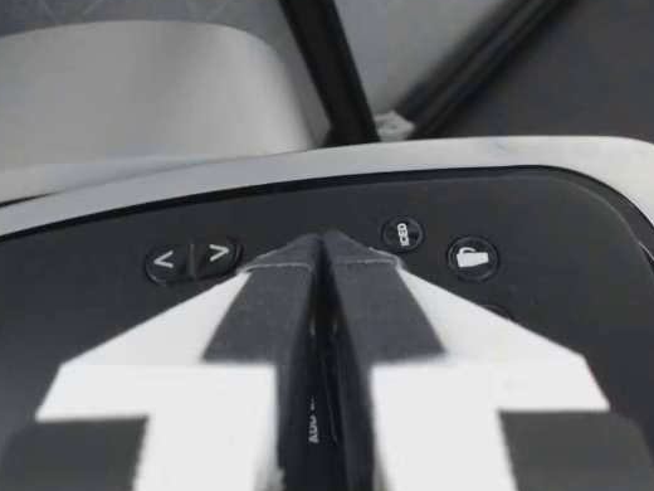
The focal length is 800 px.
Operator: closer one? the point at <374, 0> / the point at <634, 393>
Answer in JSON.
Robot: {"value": "point at <634, 393>"}
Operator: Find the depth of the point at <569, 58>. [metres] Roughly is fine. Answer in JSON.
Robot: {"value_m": 0.53}
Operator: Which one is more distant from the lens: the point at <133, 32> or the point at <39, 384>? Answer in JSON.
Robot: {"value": "point at <133, 32>"}
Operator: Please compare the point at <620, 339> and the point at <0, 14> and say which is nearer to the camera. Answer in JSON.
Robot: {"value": "point at <620, 339>"}
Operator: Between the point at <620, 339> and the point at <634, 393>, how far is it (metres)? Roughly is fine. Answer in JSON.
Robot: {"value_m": 0.01}
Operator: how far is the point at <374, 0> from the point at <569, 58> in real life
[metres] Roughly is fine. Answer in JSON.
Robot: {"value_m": 0.17}
